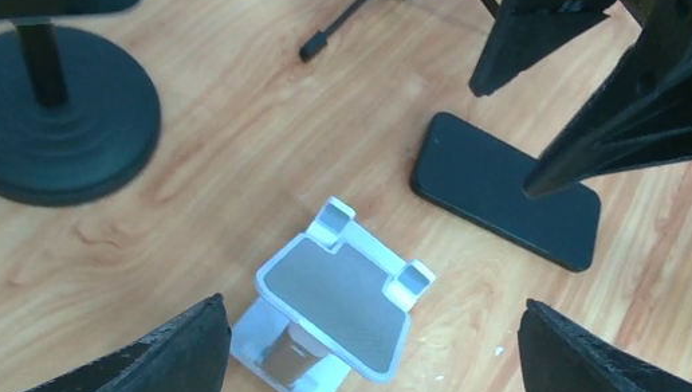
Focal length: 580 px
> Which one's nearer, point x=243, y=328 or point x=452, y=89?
point x=243, y=328
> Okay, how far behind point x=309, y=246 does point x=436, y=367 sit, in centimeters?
8.3 centimeters
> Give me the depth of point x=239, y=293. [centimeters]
33.4 centimeters
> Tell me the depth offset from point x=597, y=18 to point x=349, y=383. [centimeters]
5.9 centimeters
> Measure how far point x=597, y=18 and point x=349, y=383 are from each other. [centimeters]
23.0 centimeters
